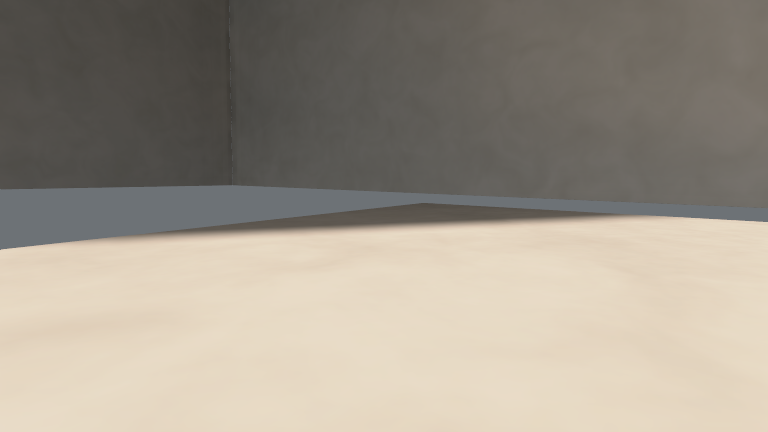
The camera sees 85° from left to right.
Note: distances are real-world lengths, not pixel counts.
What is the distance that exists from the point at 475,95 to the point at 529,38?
682mm

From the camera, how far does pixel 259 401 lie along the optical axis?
0.362 m

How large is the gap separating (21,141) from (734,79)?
6203 mm

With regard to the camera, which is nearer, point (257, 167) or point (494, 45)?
point (494, 45)

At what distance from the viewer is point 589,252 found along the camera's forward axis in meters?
1.098

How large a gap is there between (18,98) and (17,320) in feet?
15.854

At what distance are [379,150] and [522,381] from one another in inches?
177.52

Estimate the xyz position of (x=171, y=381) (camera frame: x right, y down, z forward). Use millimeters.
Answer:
(-198, 154, 394)

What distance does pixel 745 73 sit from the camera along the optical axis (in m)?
3.086

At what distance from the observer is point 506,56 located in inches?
156.89

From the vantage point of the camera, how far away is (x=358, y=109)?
4.929 m

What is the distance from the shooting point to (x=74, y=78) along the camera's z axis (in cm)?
445.2

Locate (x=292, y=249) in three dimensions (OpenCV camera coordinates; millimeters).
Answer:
(-233, 85, 1074)

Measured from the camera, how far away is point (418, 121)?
452.7cm

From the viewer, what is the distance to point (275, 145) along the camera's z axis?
569.3 cm

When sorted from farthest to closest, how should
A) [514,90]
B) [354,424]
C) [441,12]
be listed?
[441,12], [514,90], [354,424]

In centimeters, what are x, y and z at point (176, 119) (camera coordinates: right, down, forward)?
(-266.5, -123.9, 542.8)

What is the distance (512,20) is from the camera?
3931mm

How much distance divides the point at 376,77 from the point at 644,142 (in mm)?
2746

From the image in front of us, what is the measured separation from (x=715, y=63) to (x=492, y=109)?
171.1 cm

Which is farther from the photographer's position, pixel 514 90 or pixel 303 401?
pixel 514 90

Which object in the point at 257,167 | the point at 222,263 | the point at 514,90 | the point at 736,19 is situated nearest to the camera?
the point at 222,263

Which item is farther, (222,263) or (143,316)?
(222,263)
